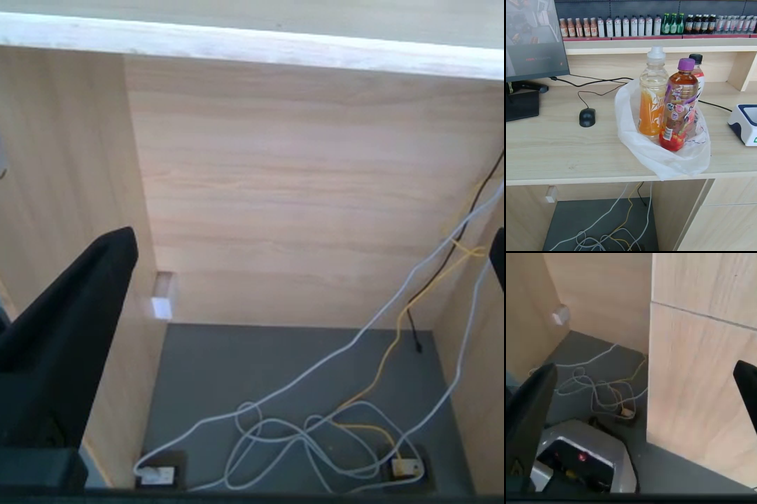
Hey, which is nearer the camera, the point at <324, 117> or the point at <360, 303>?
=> the point at <324, 117>
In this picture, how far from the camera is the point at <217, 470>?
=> 40.7 inches
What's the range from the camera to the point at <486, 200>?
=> 37.0 inches
